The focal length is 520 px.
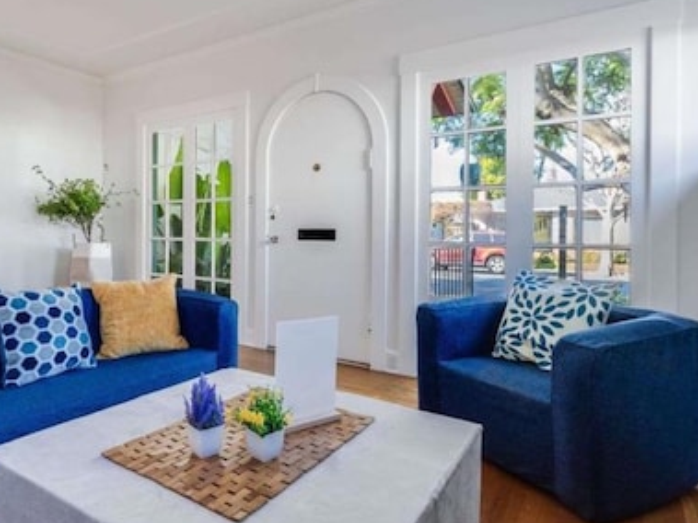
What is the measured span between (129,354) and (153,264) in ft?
9.24

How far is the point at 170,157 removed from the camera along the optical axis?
471 cm

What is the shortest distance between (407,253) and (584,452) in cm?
183

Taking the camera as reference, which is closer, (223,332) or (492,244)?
(223,332)

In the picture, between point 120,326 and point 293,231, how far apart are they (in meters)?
1.91

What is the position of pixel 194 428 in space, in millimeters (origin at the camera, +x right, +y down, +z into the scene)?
(-361, 383, 1164)

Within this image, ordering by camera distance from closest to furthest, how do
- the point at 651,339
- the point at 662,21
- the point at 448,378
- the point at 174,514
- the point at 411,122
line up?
the point at 174,514 → the point at 651,339 → the point at 448,378 → the point at 662,21 → the point at 411,122

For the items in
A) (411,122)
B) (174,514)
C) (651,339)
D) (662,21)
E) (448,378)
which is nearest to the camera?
(174,514)

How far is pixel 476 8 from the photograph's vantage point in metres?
3.30

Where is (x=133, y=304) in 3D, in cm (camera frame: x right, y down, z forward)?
(-102, 20, 232)

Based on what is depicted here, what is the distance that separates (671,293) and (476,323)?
105 centimetres

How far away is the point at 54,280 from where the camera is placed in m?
4.65

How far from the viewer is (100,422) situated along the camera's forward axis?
4.32 ft

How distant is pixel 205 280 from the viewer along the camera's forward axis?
14.8 feet

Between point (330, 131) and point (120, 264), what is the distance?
8.90ft

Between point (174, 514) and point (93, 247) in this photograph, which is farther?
point (93, 247)

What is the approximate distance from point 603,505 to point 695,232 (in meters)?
1.59

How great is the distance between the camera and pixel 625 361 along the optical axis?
6.17 ft

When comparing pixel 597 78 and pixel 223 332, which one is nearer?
pixel 223 332

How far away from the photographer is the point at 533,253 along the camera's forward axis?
3.20 m

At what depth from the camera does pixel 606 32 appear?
2.96 metres

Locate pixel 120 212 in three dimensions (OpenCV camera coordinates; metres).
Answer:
(-2.33, -0.50, 4.97)

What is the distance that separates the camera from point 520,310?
251cm
